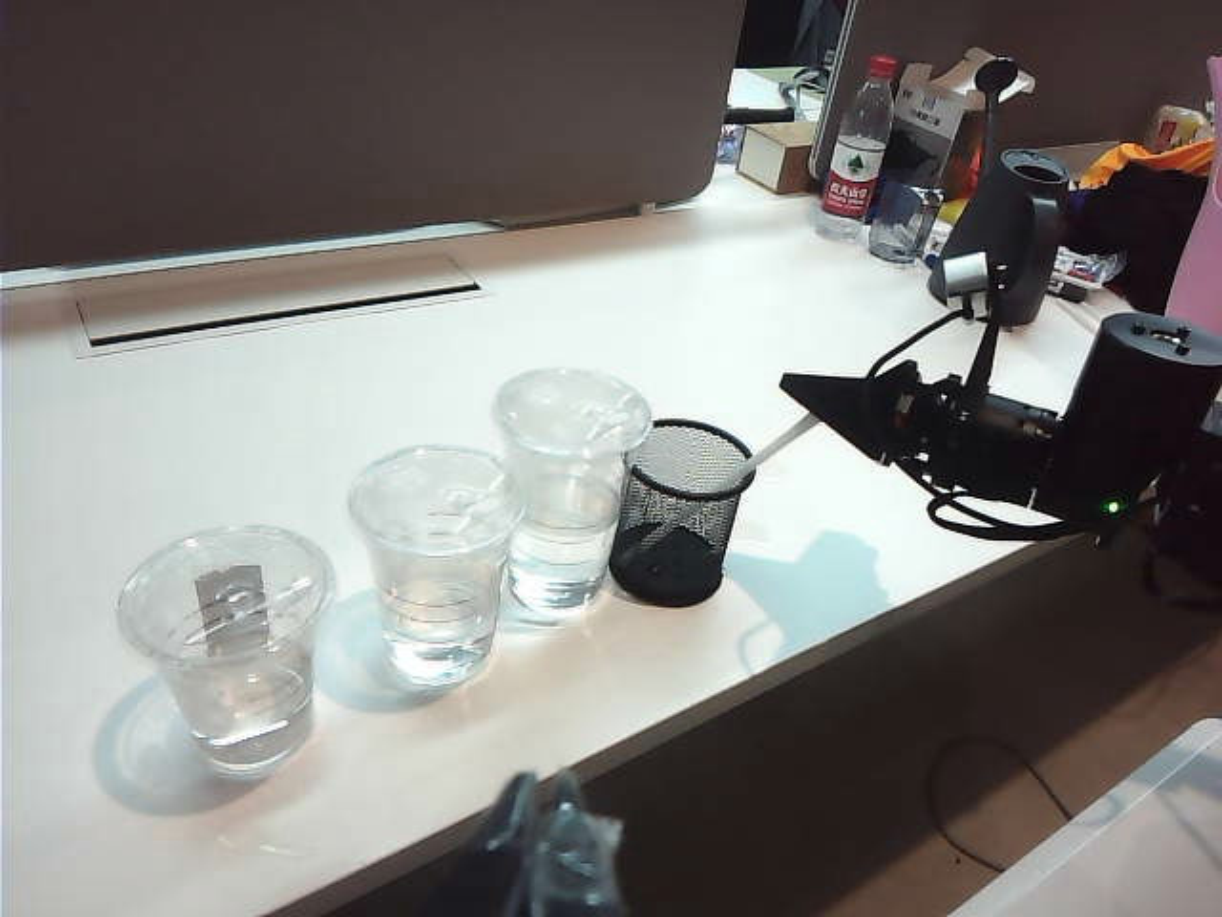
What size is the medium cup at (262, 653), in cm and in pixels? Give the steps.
Physical span: about 12.1 cm
Edges: (186, 538), (310, 724)
Apparent span = sqrt((310 - 186)^2 + (724 - 538)^2) = 224 px
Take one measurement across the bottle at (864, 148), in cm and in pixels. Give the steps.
Physical span: about 6.1 cm
Edges: (838, 141), (882, 153)
Apparent span = sqrt((882 - 838)^2 + (153 - 141)^2) = 46 px
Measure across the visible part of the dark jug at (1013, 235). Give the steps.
Physical span: about 12.0 cm
Edges: (964, 210), (1055, 256)
Apparent span = sqrt((1055 - 964)^2 + (256 - 210)^2) = 102 px
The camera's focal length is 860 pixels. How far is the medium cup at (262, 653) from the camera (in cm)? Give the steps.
Distance = focal length * physical span / apparent span = 860 * 12.1 / 224 = 46.5 cm
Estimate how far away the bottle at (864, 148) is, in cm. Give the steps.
Distance = focal length * physical span / apparent span = 860 * 6.1 / 46 = 114.0 cm
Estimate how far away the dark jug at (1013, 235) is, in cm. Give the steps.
Distance = focal length * physical span / apparent span = 860 * 12.0 / 102 = 101.2 cm
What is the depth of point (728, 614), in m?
0.603
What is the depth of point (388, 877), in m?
0.441
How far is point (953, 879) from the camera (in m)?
1.276
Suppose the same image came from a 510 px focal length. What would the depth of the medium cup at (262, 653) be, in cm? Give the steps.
Distance = focal length * physical span / apparent span = 510 * 12.1 / 224 = 27.5 cm
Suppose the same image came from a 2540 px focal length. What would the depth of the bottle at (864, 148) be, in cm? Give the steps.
Distance = focal length * physical span / apparent span = 2540 * 6.1 / 46 = 336.8 cm
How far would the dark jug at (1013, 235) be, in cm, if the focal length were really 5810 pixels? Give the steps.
Distance = focal length * physical span / apparent span = 5810 * 12.0 / 102 = 683.5 cm
